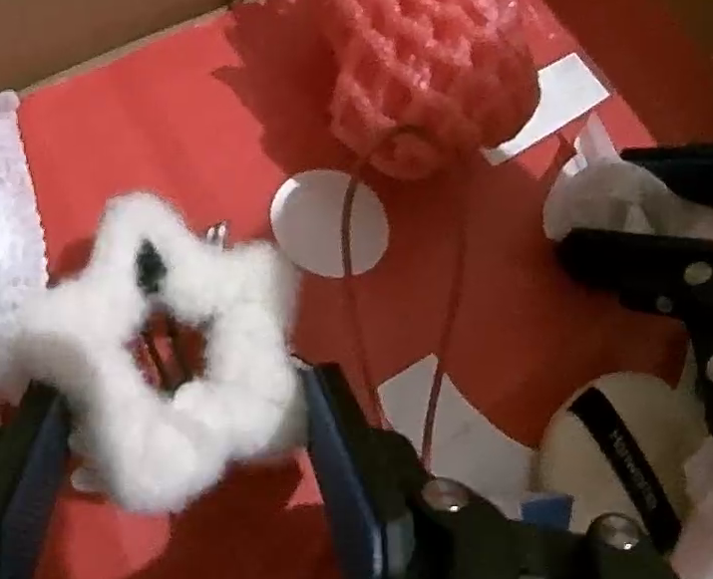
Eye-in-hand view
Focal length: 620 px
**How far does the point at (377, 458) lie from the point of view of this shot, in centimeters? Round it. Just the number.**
9

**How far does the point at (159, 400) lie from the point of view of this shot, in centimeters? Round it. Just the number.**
11

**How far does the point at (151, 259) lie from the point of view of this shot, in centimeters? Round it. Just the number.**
13

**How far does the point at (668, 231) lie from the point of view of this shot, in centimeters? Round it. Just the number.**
16

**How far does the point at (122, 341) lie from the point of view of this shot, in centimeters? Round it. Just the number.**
11

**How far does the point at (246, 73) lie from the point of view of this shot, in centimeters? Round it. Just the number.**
17

